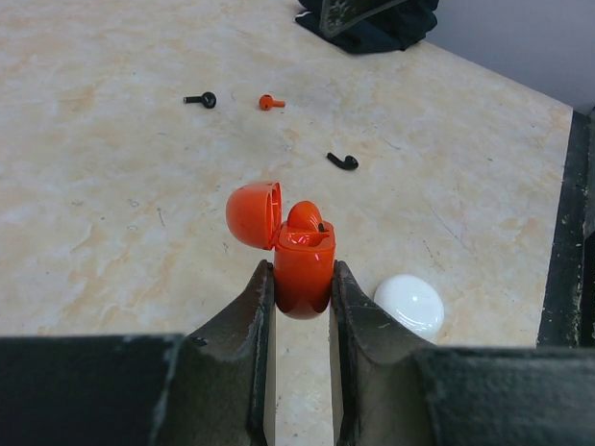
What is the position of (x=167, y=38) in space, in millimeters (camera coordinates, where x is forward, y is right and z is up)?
(476, -165, 234)

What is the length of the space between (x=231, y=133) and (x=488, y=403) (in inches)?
14.35

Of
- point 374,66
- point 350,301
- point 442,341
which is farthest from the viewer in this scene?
point 374,66

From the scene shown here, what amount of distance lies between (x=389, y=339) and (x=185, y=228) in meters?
0.234

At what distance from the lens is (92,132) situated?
33.3 cm

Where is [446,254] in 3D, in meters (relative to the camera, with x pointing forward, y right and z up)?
(0.319, 0.128, -0.027)

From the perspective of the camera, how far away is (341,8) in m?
0.255

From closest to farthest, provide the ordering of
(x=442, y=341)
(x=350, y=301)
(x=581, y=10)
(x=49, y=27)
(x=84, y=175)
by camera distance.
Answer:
(x=350, y=301) → (x=442, y=341) → (x=84, y=175) → (x=49, y=27) → (x=581, y=10)

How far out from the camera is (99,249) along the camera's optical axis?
10.14 inches

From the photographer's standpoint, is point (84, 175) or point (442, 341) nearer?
point (442, 341)

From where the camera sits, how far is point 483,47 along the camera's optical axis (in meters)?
0.671

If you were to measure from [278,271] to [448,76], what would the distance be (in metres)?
0.571

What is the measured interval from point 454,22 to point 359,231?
56.4 centimetres

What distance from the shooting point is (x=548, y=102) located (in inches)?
23.20

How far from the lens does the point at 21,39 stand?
40.8 centimetres

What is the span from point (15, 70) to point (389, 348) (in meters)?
0.456

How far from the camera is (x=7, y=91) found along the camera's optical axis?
34.7 cm

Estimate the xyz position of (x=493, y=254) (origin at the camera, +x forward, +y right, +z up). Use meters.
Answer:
(0.331, 0.175, -0.028)

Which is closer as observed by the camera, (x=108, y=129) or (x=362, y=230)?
(x=362, y=230)

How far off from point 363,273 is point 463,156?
0.232m

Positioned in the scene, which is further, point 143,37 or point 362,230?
point 143,37

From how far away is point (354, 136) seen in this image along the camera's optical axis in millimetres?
411

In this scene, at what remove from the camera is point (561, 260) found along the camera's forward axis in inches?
14.39
